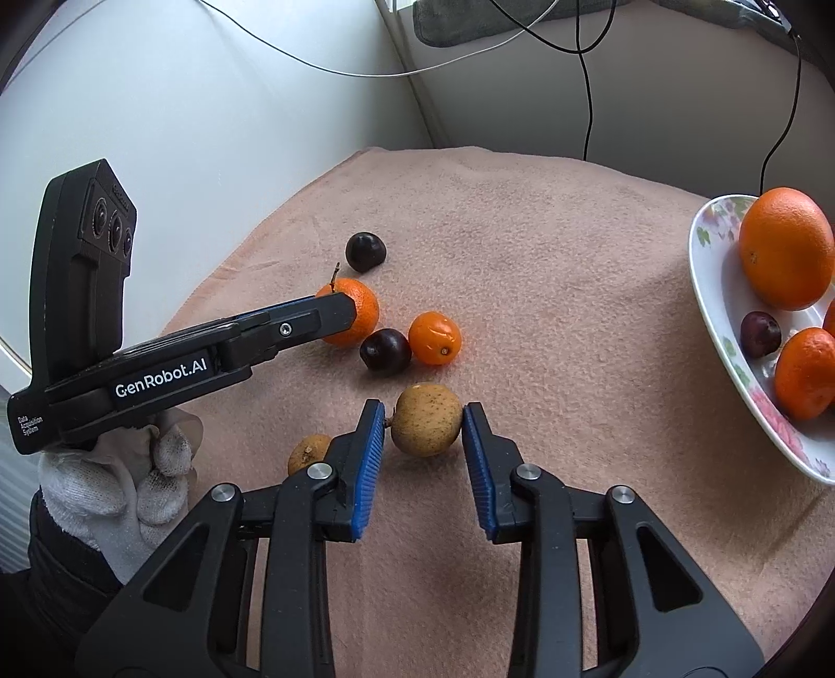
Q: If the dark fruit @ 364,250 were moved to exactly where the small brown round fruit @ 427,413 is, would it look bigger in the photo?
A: yes
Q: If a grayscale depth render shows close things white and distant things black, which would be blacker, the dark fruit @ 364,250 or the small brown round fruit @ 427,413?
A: the dark fruit
